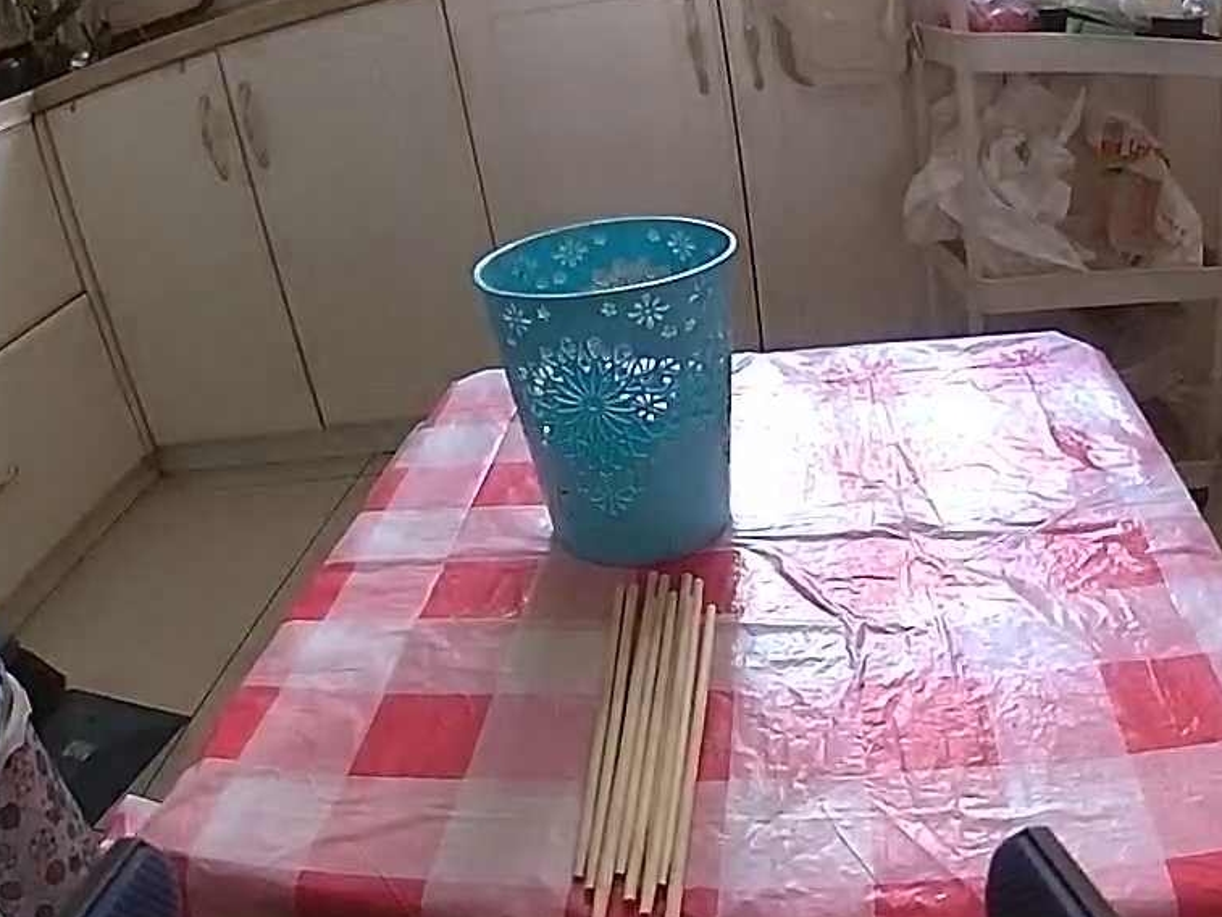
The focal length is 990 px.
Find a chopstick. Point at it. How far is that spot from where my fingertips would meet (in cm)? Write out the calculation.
Where the fingertips would meet: pixel (592, 843), depth ~ 12.9 cm
Chopstick: pixel (652, 717), depth ~ 42.7 cm
Ahead = object depth - fingertip depth = 42.7 - 12.9 = 29.8 cm
Right of the fingertips ~ 2.8 cm
Down from the fingertips ~ 2.7 cm
Straight-line distance = sqrt(ahead**2 + right**2 + down**2) = sqrt(29.8**2 + 2.8**2 + 2.7**2) = 30.1 cm
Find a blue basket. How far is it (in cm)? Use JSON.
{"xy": [607, 317], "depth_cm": 44.2}
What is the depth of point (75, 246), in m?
1.50
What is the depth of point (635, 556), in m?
0.53
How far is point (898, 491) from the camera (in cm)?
55.0
